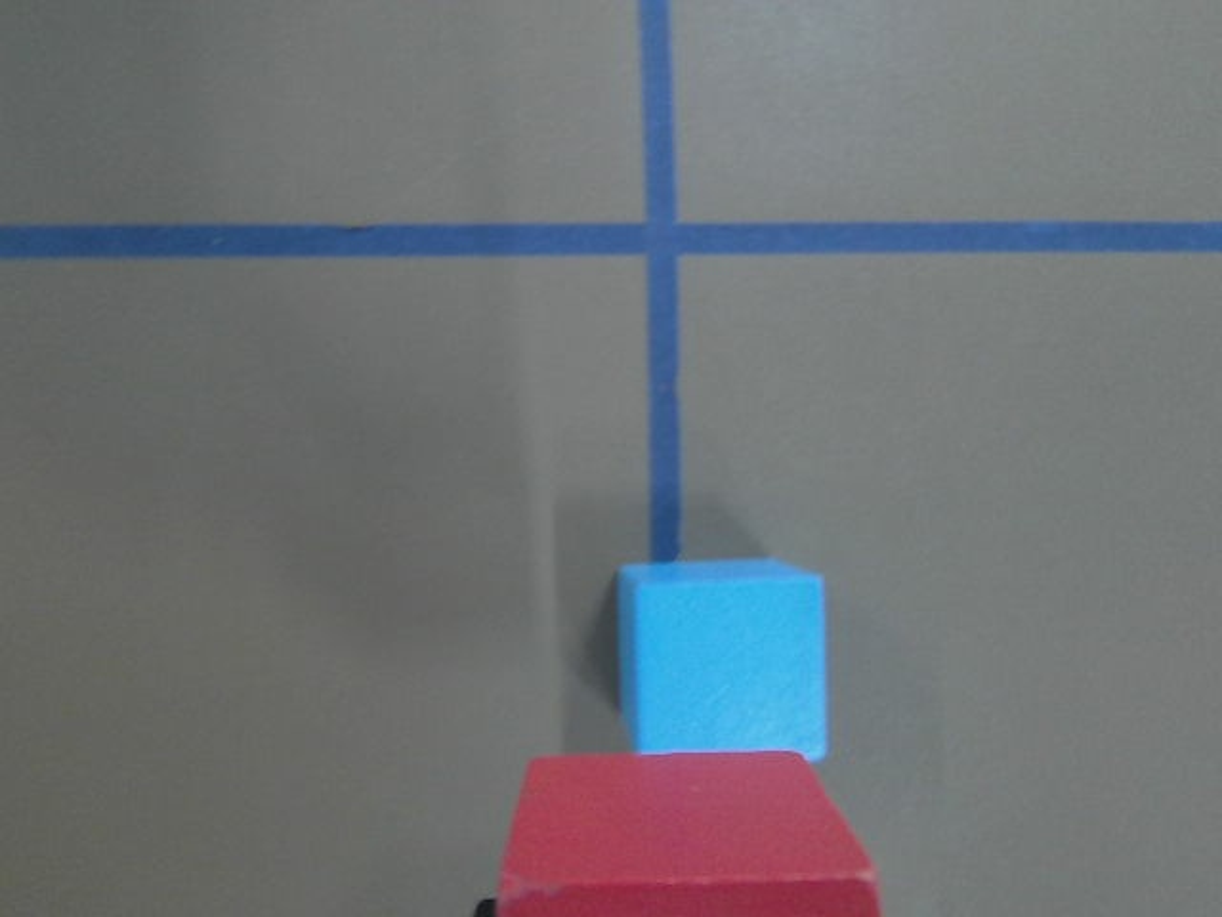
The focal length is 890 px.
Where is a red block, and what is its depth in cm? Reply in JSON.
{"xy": [621, 835], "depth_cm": 13.1}
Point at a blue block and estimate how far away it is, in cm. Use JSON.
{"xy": [722, 660], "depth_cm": 23.2}
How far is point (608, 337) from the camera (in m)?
0.28
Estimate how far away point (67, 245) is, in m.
0.27
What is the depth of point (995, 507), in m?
0.29
